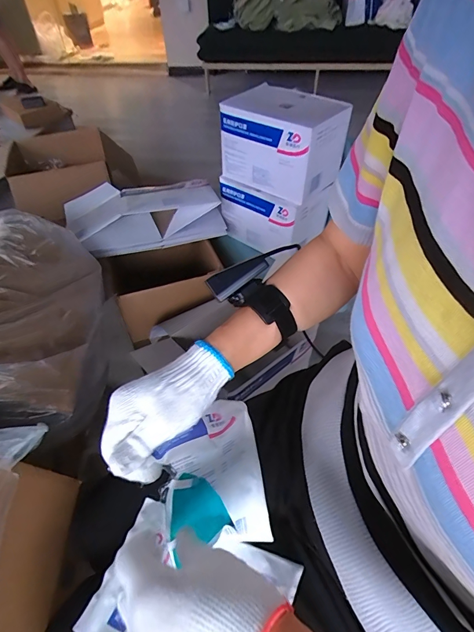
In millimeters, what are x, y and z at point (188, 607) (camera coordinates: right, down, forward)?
(-28, 167, 203)

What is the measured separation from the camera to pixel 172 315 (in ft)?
3.043

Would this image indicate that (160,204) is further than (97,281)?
Yes

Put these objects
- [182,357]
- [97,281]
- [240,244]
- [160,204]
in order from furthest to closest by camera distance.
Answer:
1. [240,244]
2. [160,204]
3. [97,281]
4. [182,357]

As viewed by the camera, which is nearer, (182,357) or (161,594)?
(161,594)

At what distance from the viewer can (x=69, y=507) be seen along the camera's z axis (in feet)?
1.699

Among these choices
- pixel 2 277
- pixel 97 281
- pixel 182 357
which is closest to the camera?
pixel 182 357

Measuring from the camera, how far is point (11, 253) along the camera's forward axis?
0.689 metres

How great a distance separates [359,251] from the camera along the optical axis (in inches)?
15.08

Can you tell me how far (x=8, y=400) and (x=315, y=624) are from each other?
472 millimetres

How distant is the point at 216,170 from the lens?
2.743 metres

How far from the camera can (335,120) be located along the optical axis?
32.76 inches

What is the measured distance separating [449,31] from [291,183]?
2.338 ft

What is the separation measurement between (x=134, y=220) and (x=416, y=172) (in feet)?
2.831

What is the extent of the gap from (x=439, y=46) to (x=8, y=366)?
597 millimetres

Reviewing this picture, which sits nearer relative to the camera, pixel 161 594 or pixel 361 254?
pixel 161 594

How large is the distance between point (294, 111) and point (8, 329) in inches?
31.38

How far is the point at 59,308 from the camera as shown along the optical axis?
682 mm

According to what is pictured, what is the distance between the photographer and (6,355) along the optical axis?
0.553 metres

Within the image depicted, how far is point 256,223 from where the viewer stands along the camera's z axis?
1028 mm

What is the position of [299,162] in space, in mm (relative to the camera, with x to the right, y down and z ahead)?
(147, -359, 831)

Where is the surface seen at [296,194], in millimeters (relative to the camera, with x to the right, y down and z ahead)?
(151, -305, 892)

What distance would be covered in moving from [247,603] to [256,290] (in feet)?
0.899
